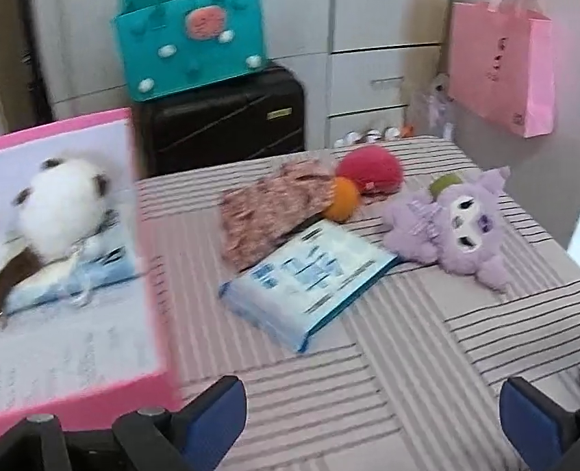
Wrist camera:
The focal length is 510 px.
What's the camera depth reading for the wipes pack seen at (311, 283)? Looks like 38.9 centimeters.
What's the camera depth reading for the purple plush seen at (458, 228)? Looks like 40.2 centimeters.
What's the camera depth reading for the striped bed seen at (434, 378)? Looks like 33.1 centimeters.
